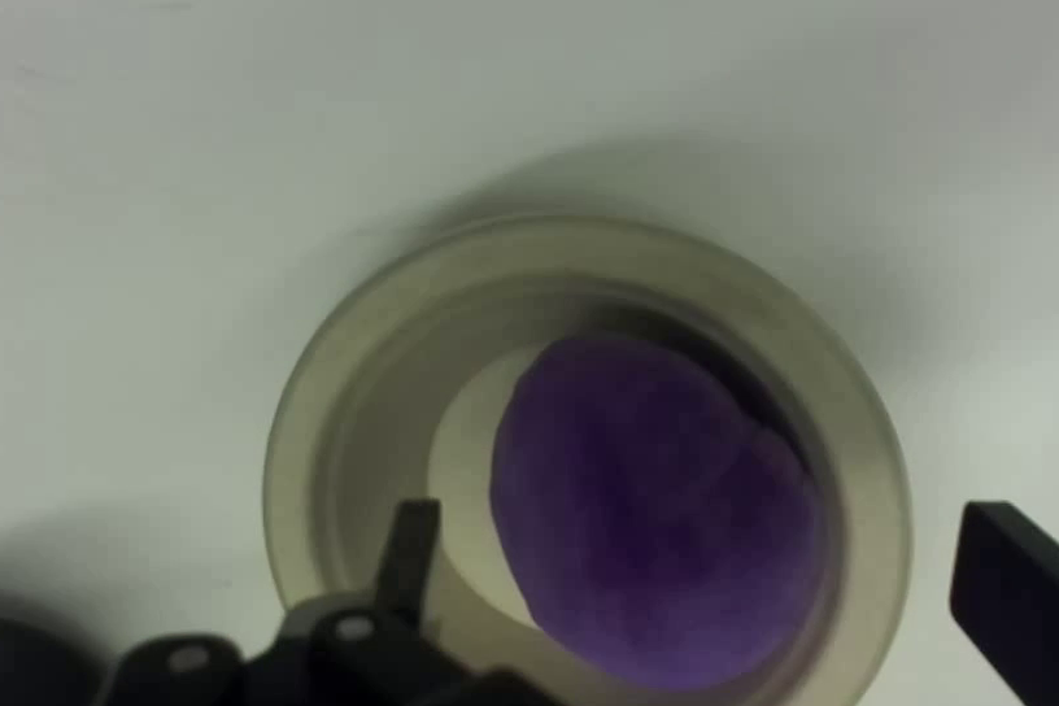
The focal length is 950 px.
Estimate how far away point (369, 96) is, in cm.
24.8
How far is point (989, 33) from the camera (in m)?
0.215
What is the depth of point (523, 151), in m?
0.244
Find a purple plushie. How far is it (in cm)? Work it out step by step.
Position in the image: (654, 499)
Endpoints: (551, 636), (741, 409)
Apparent span = sqrt((741 - 551)^2 + (636 - 409)^2) = 296 px
Real span: about 6.6 cm
Depth = focal length * real span / apparent span = 950 * 6.6 / 296 = 21.2 cm
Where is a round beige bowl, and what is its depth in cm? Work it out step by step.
Position in the image: (430, 339)
Endpoints: (308, 347), (905, 590)
Apparent span = sqrt((905 - 308)^2 + (590 - 347)^2) = 645 px
Real span: about 15.2 cm
Depth = focal length * real span / apparent span = 950 * 15.2 / 645 = 22.4 cm
